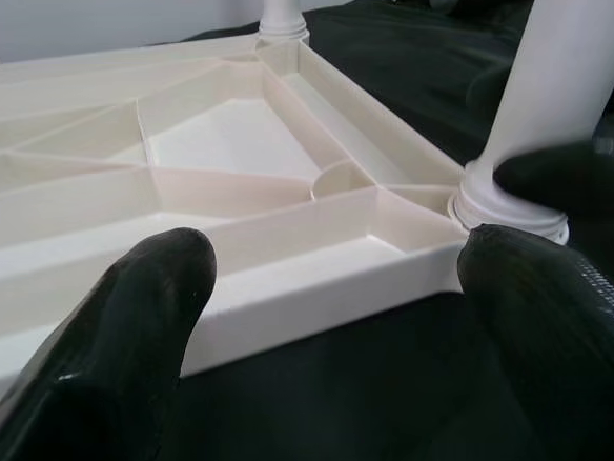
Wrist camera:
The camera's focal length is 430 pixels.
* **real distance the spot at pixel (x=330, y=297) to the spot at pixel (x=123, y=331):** 4.7 in
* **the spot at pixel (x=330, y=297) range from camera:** 6.8 in
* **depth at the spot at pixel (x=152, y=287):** 2.8 in
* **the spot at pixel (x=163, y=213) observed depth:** 9.2 in
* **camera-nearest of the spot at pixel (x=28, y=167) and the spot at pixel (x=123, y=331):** the spot at pixel (x=123, y=331)
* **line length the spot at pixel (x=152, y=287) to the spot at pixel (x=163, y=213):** 6.8 in
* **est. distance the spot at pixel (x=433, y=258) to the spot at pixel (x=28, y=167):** 8.5 in
